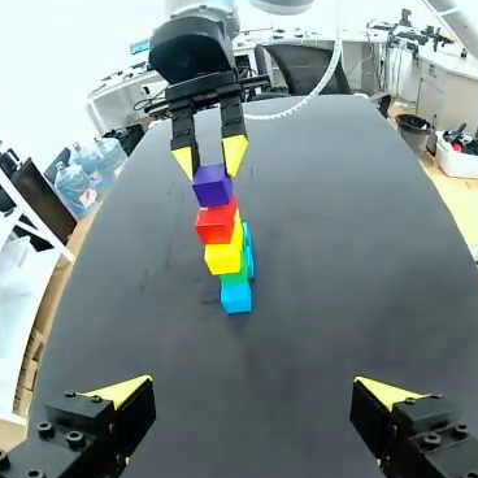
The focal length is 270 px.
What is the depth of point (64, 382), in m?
0.31
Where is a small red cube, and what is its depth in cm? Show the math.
Position in the image: (214, 222)
Opposite edges: (196, 219), (234, 219)
Apparent size = 234 - 196 = 38 px
Real size ≈ 3.7 cm
Depth = focal length · real size / apparent size = 270 · 3.7 / 38 = 26.3 cm
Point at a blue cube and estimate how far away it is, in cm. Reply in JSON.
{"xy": [237, 300], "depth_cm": 31.2}
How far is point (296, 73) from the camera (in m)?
1.17
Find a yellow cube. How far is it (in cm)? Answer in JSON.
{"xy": [222, 256], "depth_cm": 27.1}
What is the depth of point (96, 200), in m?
1.93
